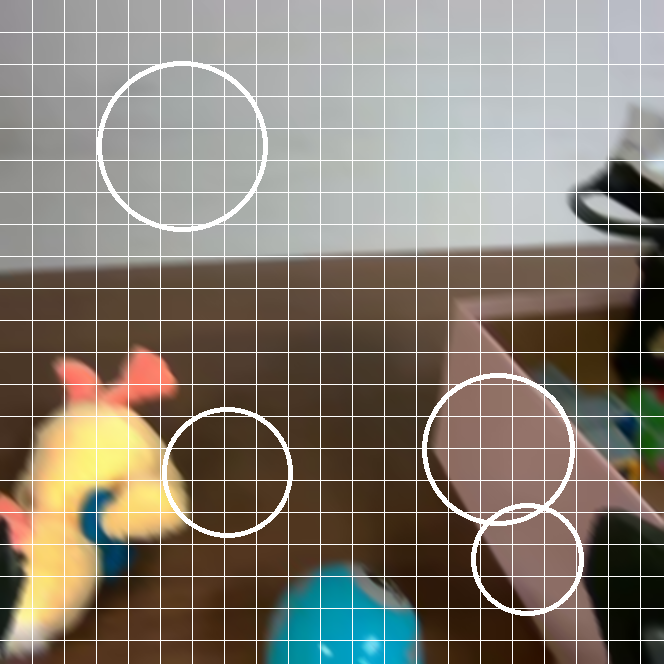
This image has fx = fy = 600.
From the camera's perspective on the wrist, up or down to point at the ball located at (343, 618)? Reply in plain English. Direction: down.
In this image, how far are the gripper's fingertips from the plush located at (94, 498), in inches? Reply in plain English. Around 7.8 in, I'd say.
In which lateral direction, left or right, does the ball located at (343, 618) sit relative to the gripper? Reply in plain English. That's right.
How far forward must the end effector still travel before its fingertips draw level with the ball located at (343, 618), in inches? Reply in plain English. Approx. 2.8 in.
